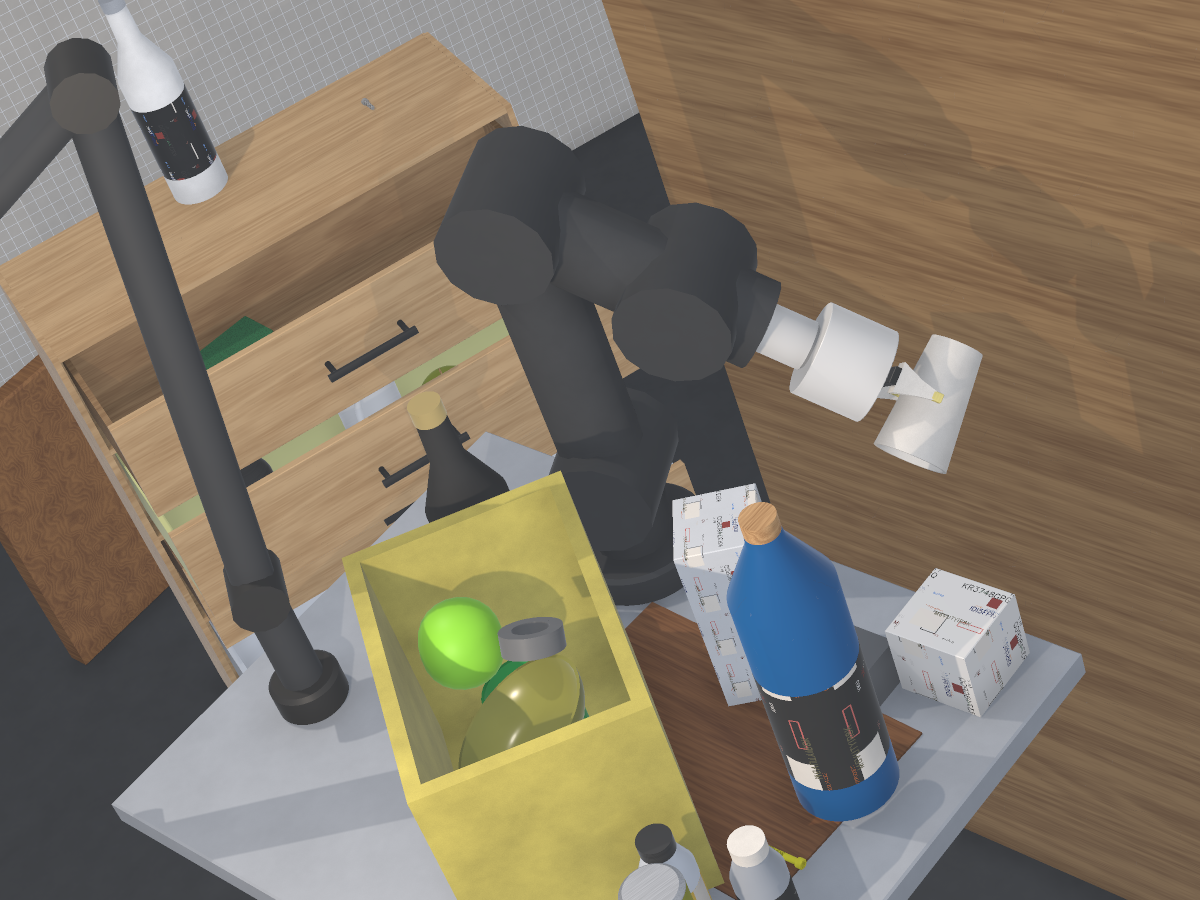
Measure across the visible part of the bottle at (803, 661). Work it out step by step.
Physical size ≈ 8.7 cm
Edges: (754, 678), (859, 643)
Apparent size = √((859 - 754)² + (678 - 643)²) = 111 px
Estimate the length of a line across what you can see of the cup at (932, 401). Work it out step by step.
Physical size ≈ 11.0 cm
Edges: (909, 461), (956, 341)
Apparent size = √((956 - 909)² + (461 - 341)²) = 129 px
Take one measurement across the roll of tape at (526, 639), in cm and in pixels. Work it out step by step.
Physical size ≈ 5.3 cm
Edges: (500, 645), (564, 633)
Apparent size = √((564 - 500)² + (645 - 633)²) = 65 px
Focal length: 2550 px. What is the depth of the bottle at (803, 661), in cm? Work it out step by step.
Depth = focal length · physical size / apparent size = 2550 · 8.7 / 111 = 199.9 cm
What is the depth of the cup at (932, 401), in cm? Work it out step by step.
Depth = focal length · physical size / apparent size = 2550 · 11.0 / 129 = 217.4 cm
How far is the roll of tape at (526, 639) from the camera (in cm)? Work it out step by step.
Depth = focal length · physical size / apparent size = 2550 · 5.3 / 65 = 207.9 cm
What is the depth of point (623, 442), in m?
2.25
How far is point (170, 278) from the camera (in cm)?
205.1
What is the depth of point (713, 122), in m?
2.58
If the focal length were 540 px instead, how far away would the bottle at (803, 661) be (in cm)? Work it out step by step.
Depth = focal length · physical size / apparent size = 540 · 8.7 / 111 = 42.3 cm
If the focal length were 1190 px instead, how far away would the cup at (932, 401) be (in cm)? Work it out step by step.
Depth = focal length · physical size / apparent size = 1190 · 11.0 / 129 = 101.5 cm
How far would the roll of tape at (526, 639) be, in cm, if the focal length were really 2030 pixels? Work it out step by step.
Depth = focal length · physical size / apparent size = 2030 · 5.3 / 65 = 165.5 cm
